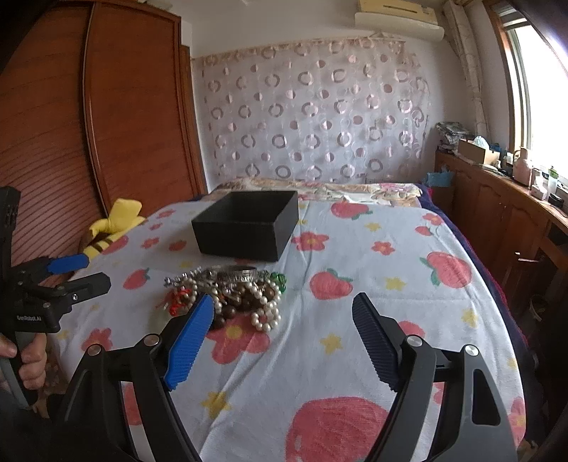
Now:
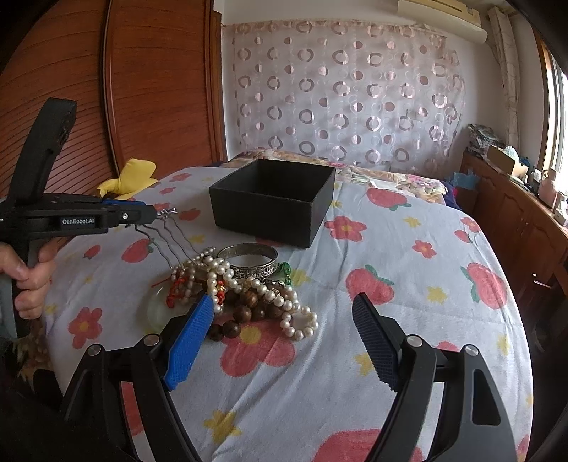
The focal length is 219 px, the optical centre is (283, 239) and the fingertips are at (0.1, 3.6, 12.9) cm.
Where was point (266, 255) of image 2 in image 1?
[243, 271]
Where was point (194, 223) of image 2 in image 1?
[182, 252]
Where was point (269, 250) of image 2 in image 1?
[246, 267]
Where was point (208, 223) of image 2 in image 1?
[194, 251]
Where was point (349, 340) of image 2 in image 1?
[314, 328]
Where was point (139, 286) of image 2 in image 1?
[141, 307]
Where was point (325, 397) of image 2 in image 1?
[298, 374]
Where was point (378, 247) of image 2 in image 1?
[340, 252]
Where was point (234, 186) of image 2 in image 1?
[212, 217]
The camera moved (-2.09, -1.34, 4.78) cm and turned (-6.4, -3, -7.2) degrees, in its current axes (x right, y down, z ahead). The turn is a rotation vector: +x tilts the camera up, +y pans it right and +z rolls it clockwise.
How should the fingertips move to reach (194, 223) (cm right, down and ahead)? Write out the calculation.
Same point in image 1: (182, 252)
Lens distortion: small
Corrected for the turn = (182, 252) rotated by (6.4, 3, 7.2) degrees = (196, 216)
Disparity in y = 216 - 223 = -7 px, too small to triangulate
Depth: about 29.1 cm
Right of the camera: about -12.5 cm
Down from the camera: about -2.4 cm
From the fingertips = (right, down, depth) - fingertips = (-12.5, -2.4, 29.1) - (0.1, 3.6, 12.9) = (-12.6, -6.0, 16.2) cm
If I closed now, would that point be between the fingertips? no
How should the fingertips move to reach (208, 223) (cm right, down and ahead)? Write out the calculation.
Same point in image 1: (194, 251)
Lens distortion: small
Corrected for the turn = (194, 251) rotated by (6.4, 3, 7.2) degrees = (208, 216)
Disparity in y = 216 - 223 = -7 px, too small to triangulate
Depth: about 29.0 cm
Right of the camera: about -10.3 cm
Down from the camera: about -2.3 cm
From the fingertips = (right, down, depth) - fingertips = (-10.3, -2.3, 29.0) - (0.1, 3.6, 12.9) = (-10.4, -5.9, 16.1) cm
If I closed now, would that point be between the fingertips? no
